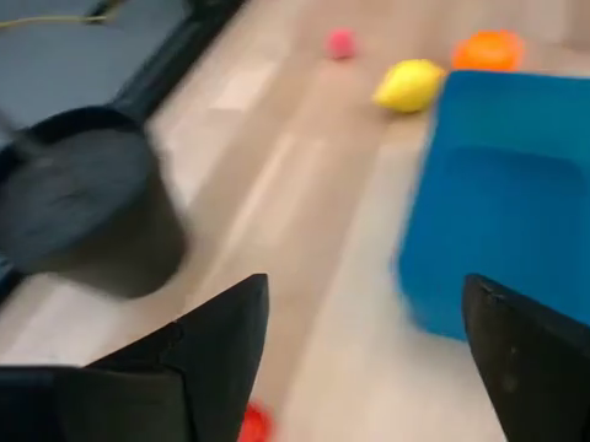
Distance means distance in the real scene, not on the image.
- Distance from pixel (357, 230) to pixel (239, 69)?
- around 256 mm
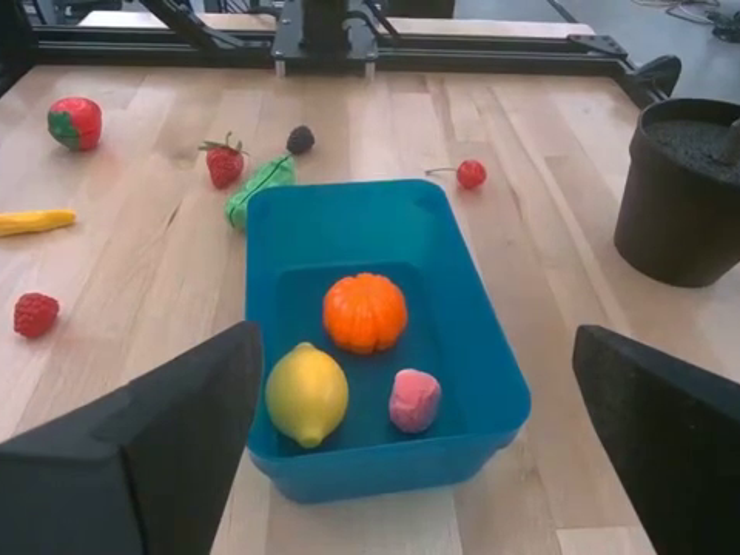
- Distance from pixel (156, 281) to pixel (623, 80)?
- around 590 mm
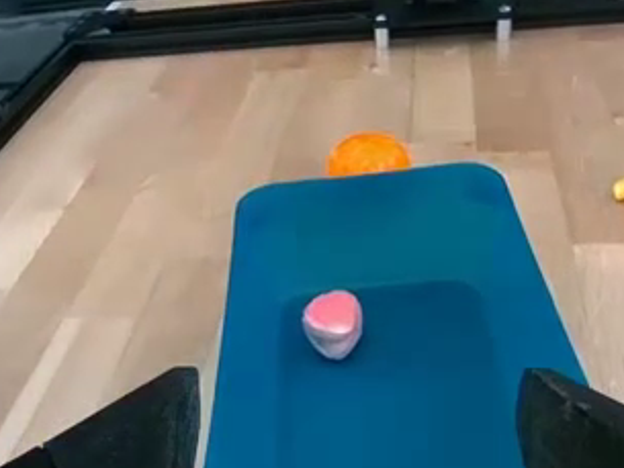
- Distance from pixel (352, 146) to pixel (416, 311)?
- around 119 mm
